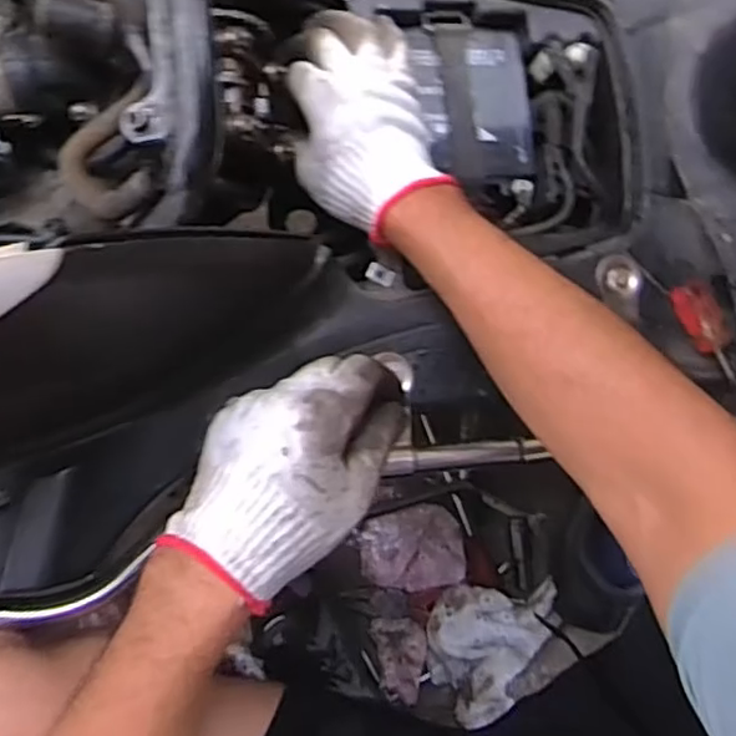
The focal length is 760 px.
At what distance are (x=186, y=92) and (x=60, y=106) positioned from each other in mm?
90

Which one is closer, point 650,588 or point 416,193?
point 650,588

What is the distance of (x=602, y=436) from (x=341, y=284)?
0.654 ft

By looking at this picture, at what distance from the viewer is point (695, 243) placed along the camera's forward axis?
558 millimetres

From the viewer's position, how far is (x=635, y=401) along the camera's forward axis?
369mm

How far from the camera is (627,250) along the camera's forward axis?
549mm

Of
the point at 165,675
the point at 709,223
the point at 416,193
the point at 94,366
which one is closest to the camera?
the point at 165,675

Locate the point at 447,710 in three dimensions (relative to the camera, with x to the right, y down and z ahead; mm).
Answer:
(86, 372, 823)

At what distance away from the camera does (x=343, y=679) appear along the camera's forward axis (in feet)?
2.444

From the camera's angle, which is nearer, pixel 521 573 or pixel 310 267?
pixel 310 267

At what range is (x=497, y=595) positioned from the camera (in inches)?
30.80

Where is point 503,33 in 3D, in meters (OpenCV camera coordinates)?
(0.103, -0.255, 0.574)

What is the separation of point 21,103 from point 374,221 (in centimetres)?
20.9

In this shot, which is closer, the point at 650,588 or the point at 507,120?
the point at 650,588

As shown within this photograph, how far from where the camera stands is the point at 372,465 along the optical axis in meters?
0.398

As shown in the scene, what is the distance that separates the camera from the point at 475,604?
77.9 cm

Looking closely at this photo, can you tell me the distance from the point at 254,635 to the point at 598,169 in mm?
559

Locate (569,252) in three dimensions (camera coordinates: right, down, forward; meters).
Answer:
(0.149, -0.085, 0.556)

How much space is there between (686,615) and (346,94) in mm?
354

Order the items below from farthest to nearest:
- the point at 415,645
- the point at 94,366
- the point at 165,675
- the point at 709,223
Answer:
the point at 415,645
the point at 709,223
the point at 94,366
the point at 165,675

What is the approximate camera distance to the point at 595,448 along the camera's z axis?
387 mm

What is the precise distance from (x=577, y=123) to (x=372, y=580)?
514 mm

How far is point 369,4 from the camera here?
539 mm
